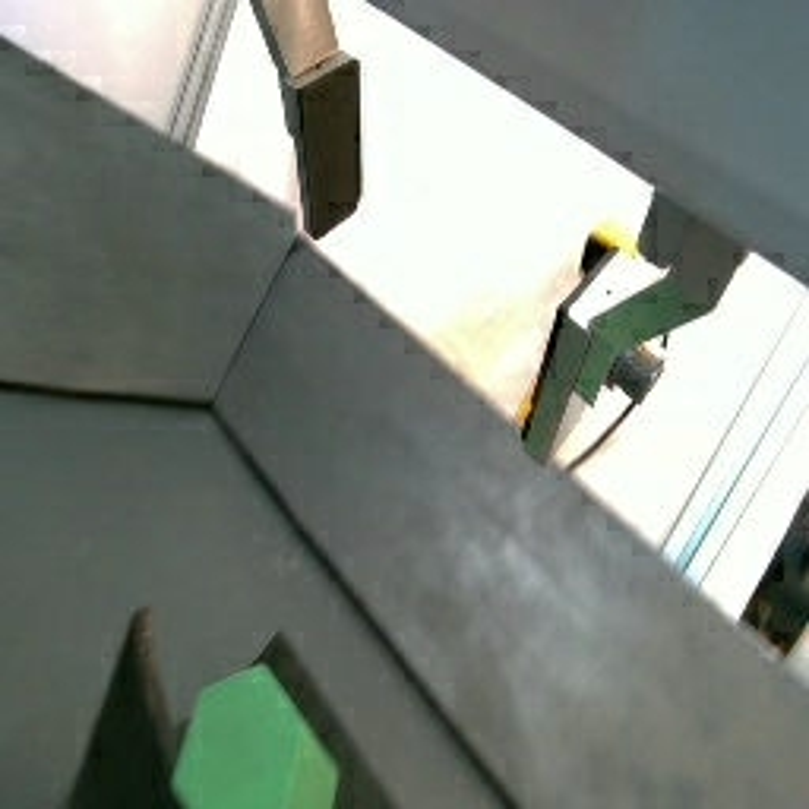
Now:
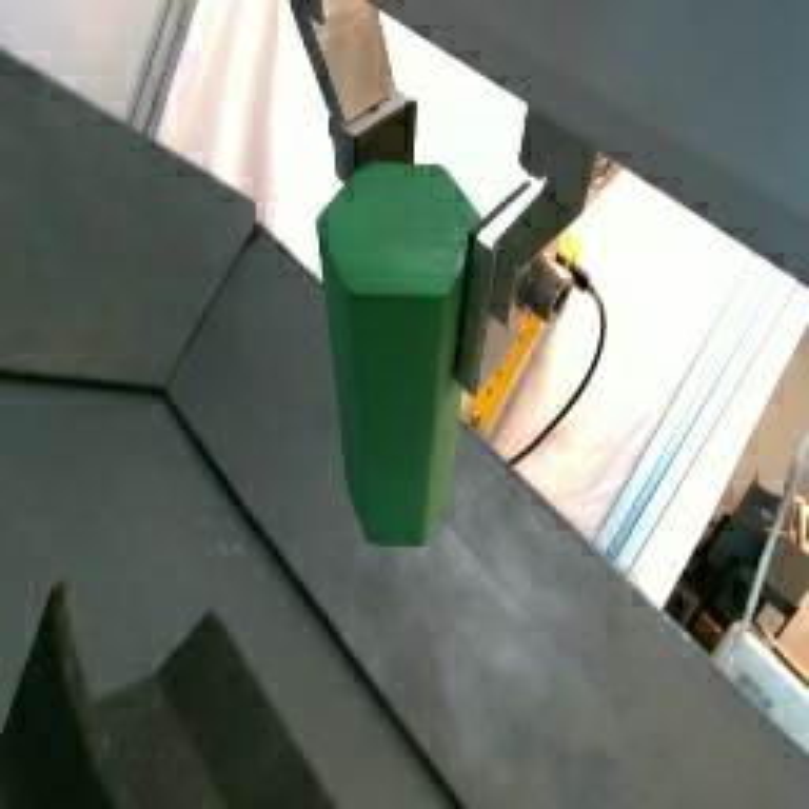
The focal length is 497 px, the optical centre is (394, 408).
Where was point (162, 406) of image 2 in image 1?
[211, 420]
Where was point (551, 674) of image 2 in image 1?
[628, 695]
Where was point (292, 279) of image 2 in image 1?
[335, 288]
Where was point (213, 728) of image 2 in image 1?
hidden
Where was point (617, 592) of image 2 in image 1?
[694, 607]
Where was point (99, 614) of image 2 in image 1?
[166, 638]
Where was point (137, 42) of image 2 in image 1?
[173, 61]
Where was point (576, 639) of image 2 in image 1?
[653, 657]
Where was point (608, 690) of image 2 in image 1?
[691, 712]
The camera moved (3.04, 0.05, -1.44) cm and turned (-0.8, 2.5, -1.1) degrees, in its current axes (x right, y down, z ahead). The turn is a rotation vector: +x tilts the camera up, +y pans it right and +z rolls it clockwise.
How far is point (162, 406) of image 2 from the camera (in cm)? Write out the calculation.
In image 1: (211, 420)
Lens distortion: small
With the camera's turn undone = (211, 420) rotated by (0.8, -2.5, 1.1) degrees = (186, 409)
Shift in x = 186 − 162 = 24 px
Pixels from centre = 186 − 394 = -208 px
Depth = (focal length × move right − pixels from centre × move ahead) / shift = (497 × 3.04 − (-208) × (-1.44)) / 24 = (1510.88 − 299.52) / 24 = 1211.36 / 24 = 50.5 cm
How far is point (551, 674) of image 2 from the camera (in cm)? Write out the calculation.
In image 1: (628, 695)
Lens distortion: small, but non-square pixels can throw off triangulation
Estimated depth ≈ 38.6 cm
